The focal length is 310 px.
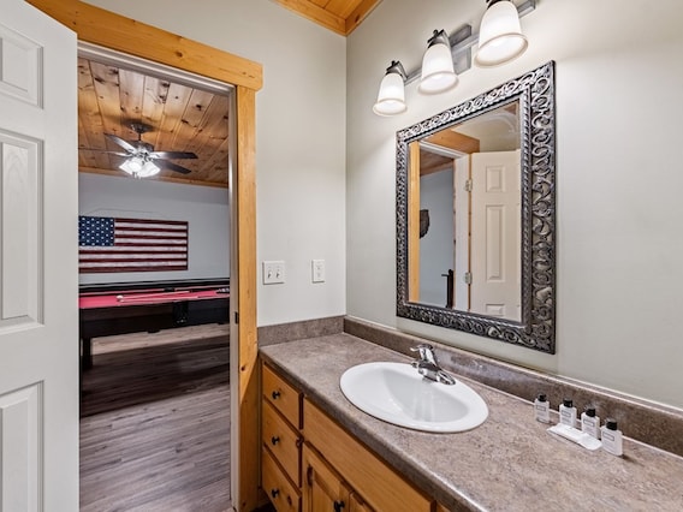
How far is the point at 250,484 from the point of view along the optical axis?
5.10 ft

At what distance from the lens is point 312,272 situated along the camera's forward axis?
1778 mm

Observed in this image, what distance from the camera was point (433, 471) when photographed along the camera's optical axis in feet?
2.27

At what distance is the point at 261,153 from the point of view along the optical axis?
1591 millimetres

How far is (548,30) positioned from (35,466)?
7.26 ft

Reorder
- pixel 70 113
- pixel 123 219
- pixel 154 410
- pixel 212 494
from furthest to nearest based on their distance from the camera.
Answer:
pixel 123 219
pixel 154 410
pixel 212 494
pixel 70 113

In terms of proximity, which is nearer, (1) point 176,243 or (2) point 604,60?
(2) point 604,60

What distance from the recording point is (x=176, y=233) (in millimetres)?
5296

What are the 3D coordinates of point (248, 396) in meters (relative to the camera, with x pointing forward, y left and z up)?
(1.54, 0.47, -0.70)

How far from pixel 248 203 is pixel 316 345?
79 cm

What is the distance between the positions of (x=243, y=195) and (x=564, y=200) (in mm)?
1272

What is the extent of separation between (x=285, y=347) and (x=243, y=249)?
53 cm

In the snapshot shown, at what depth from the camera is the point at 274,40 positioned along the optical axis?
1644mm

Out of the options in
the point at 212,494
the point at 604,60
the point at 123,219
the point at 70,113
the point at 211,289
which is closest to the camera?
the point at 604,60

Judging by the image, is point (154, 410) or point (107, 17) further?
point (154, 410)

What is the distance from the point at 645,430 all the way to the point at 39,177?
1.93 meters

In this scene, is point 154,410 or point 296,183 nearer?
point 296,183

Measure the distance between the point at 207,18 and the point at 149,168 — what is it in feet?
8.33

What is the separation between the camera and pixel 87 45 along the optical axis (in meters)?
1.19

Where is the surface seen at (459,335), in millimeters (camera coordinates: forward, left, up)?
(1295, -472, -322)

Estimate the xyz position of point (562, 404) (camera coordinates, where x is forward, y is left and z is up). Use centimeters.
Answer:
(93, -62, -42)

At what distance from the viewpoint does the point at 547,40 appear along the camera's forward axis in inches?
40.3

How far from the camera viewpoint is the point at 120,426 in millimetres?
2248
